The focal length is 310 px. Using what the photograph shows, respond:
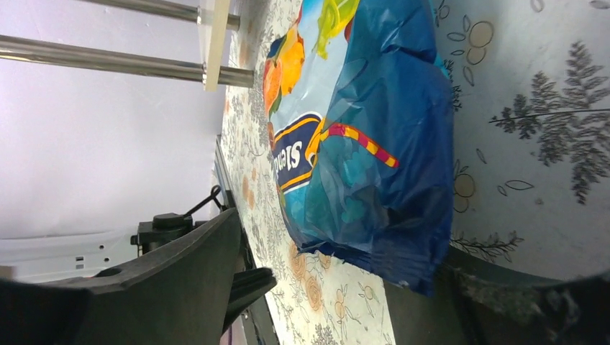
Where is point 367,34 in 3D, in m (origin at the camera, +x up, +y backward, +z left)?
(0.052, -0.113, -0.022)

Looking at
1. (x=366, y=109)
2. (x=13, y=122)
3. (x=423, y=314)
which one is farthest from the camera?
(x=13, y=122)

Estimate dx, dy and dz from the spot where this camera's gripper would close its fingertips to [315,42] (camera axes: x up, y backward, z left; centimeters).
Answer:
(9.1, -1.8, -0.5)

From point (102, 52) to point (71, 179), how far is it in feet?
1.562

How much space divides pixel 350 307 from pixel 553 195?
0.144 meters

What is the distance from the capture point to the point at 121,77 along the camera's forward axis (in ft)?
2.009

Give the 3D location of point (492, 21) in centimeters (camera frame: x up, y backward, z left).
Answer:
(5.9, -11.6, -7.0)

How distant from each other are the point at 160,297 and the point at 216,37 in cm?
35.6

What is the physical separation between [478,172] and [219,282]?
0.355 feet

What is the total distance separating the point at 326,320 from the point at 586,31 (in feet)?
0.721

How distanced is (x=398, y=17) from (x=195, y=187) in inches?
30.62

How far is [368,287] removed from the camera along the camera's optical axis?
188 millimetres

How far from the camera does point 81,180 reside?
0.697 meters

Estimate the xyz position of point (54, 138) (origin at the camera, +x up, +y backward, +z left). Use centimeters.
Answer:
(7.8, -62.9, 52.0)

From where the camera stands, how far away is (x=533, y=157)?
0.103 m

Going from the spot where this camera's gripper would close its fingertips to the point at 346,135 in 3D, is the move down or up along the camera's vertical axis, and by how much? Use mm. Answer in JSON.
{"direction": "up", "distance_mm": 33}

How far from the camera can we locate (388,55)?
10.5 cm

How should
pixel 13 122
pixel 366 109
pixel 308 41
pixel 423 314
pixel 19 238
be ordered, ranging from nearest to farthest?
1. pixel 423 314
2. pixel 366 109
3. pixel 308 41
4. pixel 13 122
5. pixel 19 238

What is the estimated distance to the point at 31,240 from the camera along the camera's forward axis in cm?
72.5

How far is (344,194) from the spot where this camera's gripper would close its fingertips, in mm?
39

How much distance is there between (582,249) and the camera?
91 millimetres

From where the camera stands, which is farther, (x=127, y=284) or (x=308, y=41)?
(x=308, y=41)

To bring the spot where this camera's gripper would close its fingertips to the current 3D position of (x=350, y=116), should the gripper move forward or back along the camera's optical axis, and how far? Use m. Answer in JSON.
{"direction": "back", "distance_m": 0.036}

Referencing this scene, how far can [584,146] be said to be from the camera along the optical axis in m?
0.090

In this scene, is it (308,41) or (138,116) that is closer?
(308,41)

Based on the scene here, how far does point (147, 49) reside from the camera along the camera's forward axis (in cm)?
60.2

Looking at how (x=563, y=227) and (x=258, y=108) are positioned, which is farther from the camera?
(x=258, y=108)
